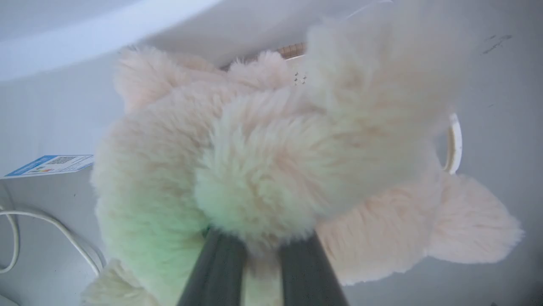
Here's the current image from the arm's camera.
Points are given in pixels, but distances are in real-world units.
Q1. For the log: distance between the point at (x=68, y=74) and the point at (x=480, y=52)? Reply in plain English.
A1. The point at (x=68, y=74) and the point at (x=480, y=52) are 59.1 centimetres apart.

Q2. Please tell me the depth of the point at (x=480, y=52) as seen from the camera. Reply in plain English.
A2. The point at (x=480, y=52) sits 35.4 centimetres from the camera.

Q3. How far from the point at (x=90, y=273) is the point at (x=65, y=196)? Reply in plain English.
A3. The real-world distance between the point at (x=65, y=196) and the point at (x=90, y=273) is approximately 15.4 centimetres.

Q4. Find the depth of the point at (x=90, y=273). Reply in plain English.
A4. The image puts the point at (x=90, y=273) at a depth of 37.3 centimetres.

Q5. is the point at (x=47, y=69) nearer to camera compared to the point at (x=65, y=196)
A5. yes

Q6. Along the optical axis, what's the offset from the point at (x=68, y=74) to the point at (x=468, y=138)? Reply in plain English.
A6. From the viewpoint, the point at (x=468, y=138) is farther than the point at (x=68, y=74) by approximately 19.4 centimetres.

